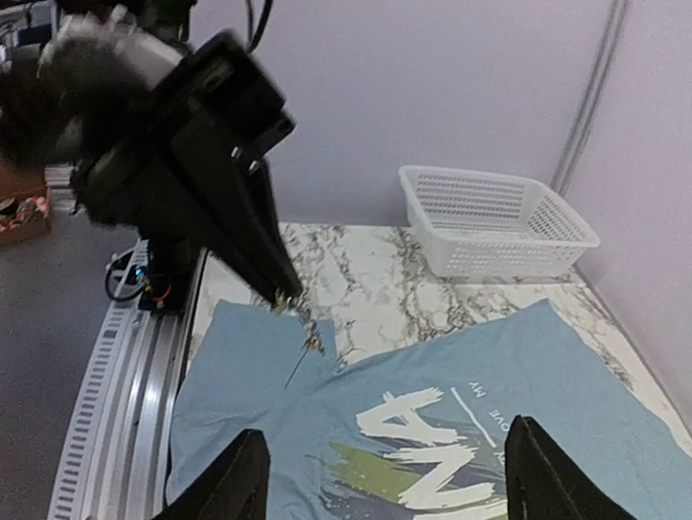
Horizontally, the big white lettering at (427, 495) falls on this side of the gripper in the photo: right
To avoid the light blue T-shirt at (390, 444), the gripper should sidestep left.
